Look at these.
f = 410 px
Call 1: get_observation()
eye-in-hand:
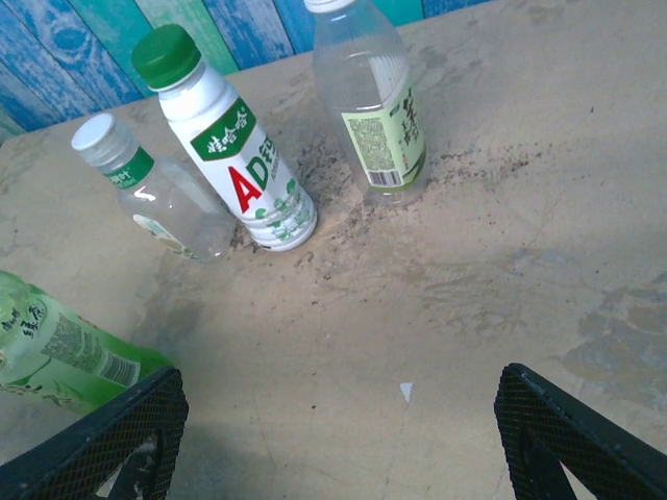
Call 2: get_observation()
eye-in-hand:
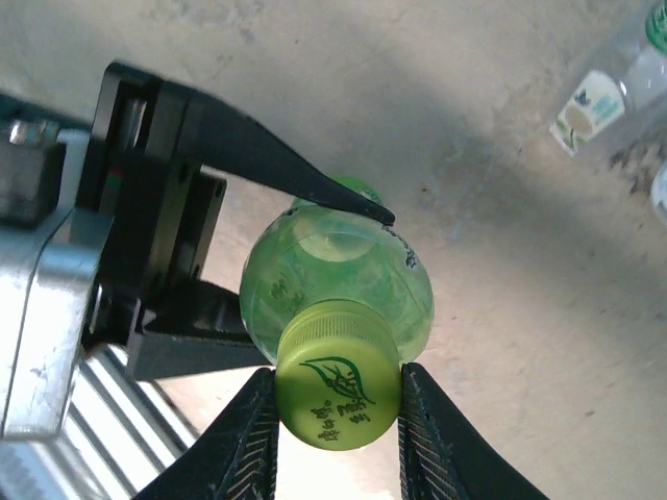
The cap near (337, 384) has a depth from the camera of 9 cm.
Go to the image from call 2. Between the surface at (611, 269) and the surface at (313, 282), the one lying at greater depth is the surface at (611, 269).
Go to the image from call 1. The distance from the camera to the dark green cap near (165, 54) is 24 cm.
